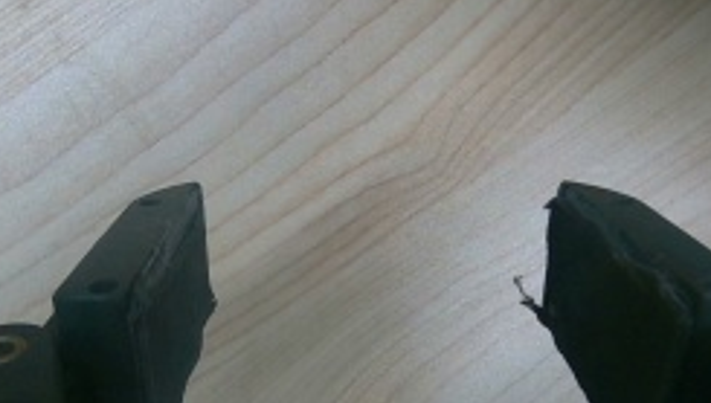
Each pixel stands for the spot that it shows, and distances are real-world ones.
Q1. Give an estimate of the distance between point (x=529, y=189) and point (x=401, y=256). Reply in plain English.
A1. The distance is about 3.9cm.

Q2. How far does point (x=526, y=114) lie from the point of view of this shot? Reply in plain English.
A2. About 17.1cm.

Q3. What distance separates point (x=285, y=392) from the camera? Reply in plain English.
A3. Around 15.8cm.

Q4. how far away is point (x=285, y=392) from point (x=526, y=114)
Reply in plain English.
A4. 9.7cm

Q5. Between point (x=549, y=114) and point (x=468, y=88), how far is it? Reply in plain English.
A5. It comes to 2.3cm.

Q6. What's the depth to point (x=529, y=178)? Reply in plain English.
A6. It's roughly 17.0cm from the lens.

